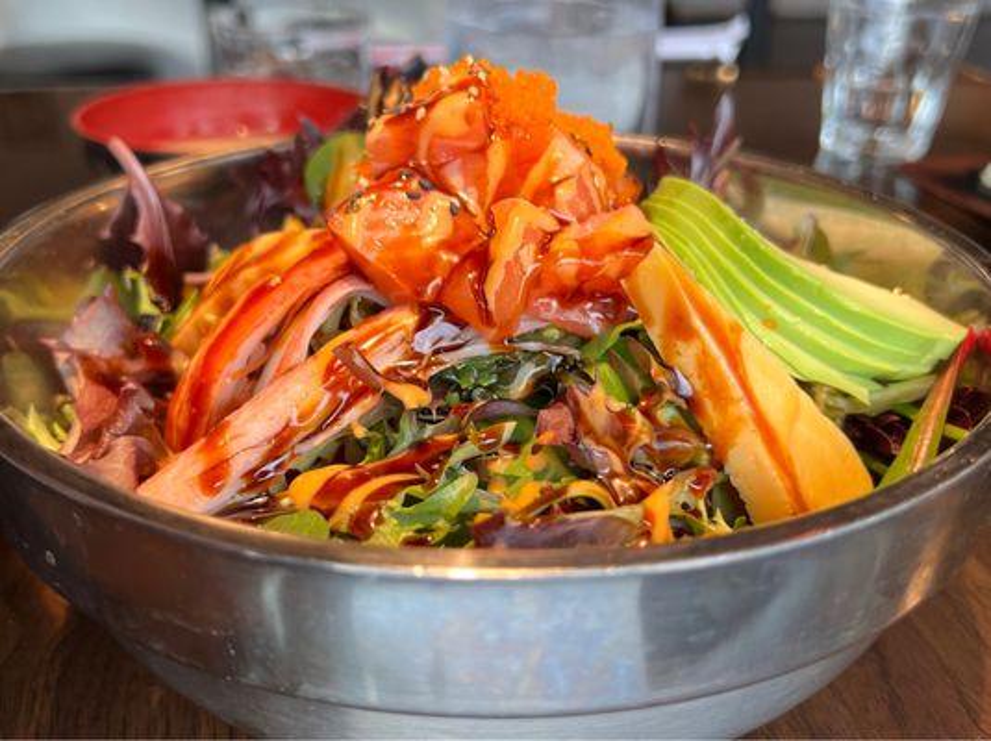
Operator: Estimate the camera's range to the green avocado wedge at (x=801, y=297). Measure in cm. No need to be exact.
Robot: The camera is 39 cm from the green avocado wedge at (x=801, y=297).
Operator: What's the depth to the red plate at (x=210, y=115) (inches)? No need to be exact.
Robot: About 26 in from the camera.
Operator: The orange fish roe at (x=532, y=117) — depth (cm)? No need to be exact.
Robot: I'd estimate 37 cm.
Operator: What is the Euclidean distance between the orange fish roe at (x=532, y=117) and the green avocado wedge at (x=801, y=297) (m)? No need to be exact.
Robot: About 0.07 m.
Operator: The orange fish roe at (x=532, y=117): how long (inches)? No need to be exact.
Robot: About 2 in, I think.
